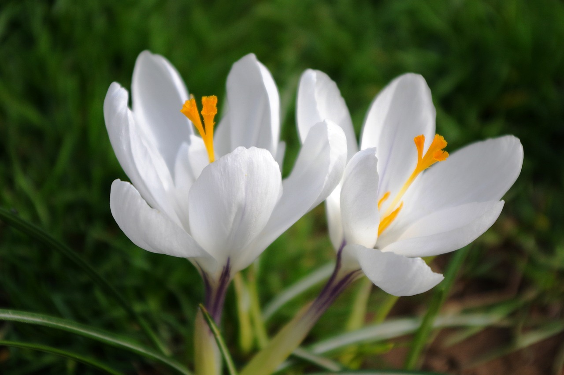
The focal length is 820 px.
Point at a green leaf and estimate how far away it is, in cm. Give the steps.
Location: (398, 330)
Edge pixels: (309, 347), (497, 315)
Apparent size = sqrt((497 - 309)^2 + (347 - 315)^2) = 191 px
Physical size: about 6.1 cm
Distance from the camera = focal length * physical size / apparent size = 820 * 6.1 / 191 = 26.2 cm
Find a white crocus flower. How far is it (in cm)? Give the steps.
Location: (207, 175)
Edge pixels: (106, 119), (306, 211)
Apparent size = sqrt((306 - 106)^2 + (211 - 119)^2) = 220 px
Physical size: about 5.3 cm
Distance from the camera = focal length * physical size / apparent size = 820 * 5.3 / 220 = 19.8 cm
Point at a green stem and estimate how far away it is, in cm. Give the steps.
Location: (257, 309)
Edge pixels: (251, 265), (262, 347)
Apparent size = sqrt((262 - 251)^2 + (347 - 265)^2) = 83 px
Physical size: about 2.6 cm
Distance from the camera = focal length * physical size / apparent size = 820 * 2.6 / 83 = 25.7 cm
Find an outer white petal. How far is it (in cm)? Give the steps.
Location: (306, 182)
Edge pixels: (243, 266), (340, 129)
Apparent size = sqrt((340 - 243)^2 + (266 - 129)^2) = 168 px
Physical size: about 4.0 cm
Distance from the camera = focal length * physical size / apparent size = 820 * 4.0 / 168 = 19.5 cm
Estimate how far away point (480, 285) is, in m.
0.339
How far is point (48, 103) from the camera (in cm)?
33.1
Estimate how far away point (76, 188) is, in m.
0.302
